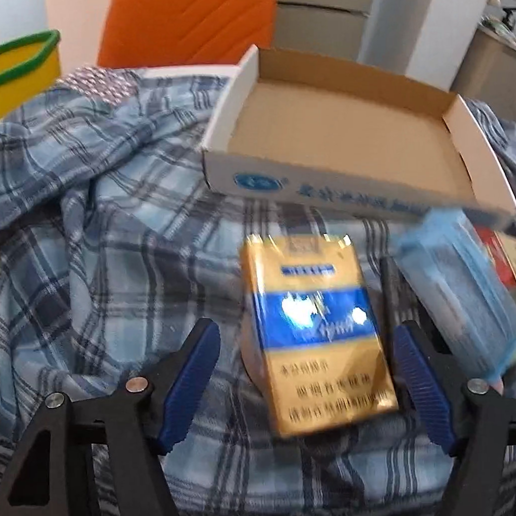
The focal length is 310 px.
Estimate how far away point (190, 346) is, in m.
0.084
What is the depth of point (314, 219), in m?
0.205
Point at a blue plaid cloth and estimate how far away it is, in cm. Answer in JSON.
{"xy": [70, 242], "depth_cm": 14.0}
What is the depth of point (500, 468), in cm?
4.1
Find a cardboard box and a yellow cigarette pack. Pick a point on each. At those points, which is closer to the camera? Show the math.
Cardboard box: at (309, 129), depth ≈ 26.4 cm
Yellow cigarette pack: at (312, 350), depth ≈ 11.7 cm
Comparison: 11.7 < 26.4
Answer: yellow cigarette pack
